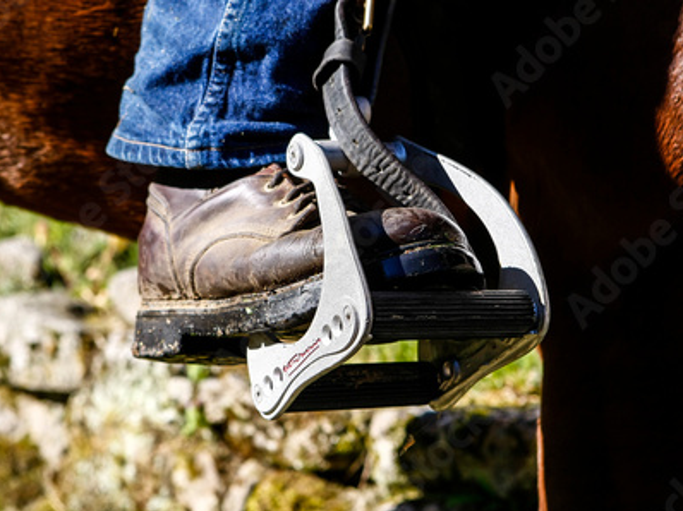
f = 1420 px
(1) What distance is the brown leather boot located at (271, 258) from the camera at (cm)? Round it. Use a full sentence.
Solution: Along the camera's viewing axis, the brown leather boot located at (271, 258) is 102 cm out.
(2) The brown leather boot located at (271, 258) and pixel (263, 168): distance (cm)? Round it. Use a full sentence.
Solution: distance from the brown leather boot located at (271, 258) to pixel (263, 168) is roughly 9 cm
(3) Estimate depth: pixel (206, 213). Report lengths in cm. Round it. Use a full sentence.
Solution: From the viewpoint of this photo, pixel (206, 213) is 108 cm away.
